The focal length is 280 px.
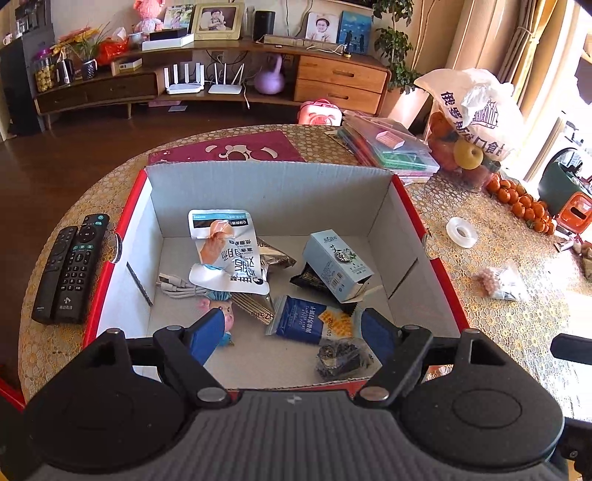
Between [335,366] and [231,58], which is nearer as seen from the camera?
[335,366]

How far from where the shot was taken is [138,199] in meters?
0.23

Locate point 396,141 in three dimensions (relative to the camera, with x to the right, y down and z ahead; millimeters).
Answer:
(193, -198, 470)

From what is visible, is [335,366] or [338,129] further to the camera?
[338,129]

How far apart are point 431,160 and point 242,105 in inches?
60.15

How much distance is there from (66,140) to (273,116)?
149.0cm

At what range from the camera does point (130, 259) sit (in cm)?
21.7

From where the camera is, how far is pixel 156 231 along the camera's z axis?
0.981ft

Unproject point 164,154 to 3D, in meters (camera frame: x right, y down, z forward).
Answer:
(-0.222, -0.158, 0.421)

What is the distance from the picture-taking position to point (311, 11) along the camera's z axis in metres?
1.28

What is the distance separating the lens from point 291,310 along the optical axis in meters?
0.28

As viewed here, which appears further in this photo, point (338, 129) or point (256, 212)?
point (338, 129)

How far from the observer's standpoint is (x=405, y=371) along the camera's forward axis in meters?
0.07

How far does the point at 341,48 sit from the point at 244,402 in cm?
174.1

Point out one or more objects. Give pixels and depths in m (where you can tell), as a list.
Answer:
- dark clear bag [342,357]
- blue cracker packet [307,324]: 0.266 m
- pale blue carton [335,265]: 0.259 m
- small pink toy [222,305]
- white cable [185,292]
- red cardboard box [411,207]: 0.262 m

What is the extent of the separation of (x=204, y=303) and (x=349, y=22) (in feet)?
6.13

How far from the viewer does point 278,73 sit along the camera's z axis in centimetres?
138.8

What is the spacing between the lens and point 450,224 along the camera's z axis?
0.41 meters
